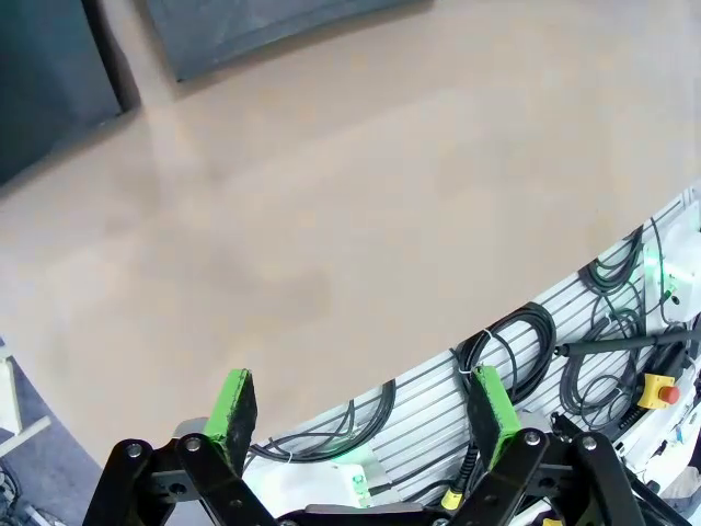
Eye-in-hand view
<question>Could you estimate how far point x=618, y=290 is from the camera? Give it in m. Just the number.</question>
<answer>0.597</answer>
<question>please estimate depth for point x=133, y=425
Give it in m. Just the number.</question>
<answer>0.317</answer>
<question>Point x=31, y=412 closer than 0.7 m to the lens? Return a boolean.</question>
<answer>False</answer>
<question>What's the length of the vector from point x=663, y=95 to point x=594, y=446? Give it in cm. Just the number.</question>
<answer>50.7</answer>
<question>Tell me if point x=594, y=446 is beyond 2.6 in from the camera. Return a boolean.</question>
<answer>True</answer>
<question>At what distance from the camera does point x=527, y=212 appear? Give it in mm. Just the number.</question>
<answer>348</answer>
